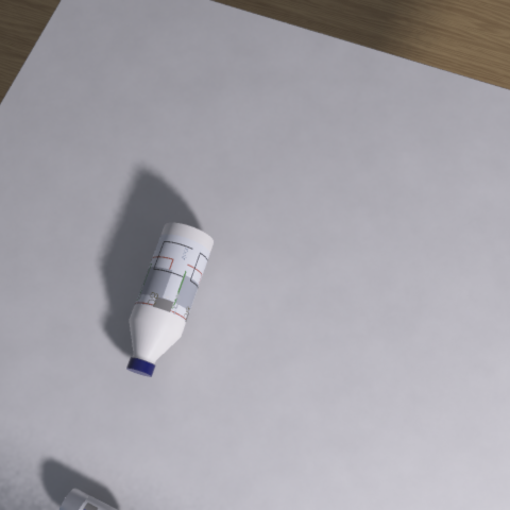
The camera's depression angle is 69 degrees.
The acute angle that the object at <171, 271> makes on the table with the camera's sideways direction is 73 degrees.
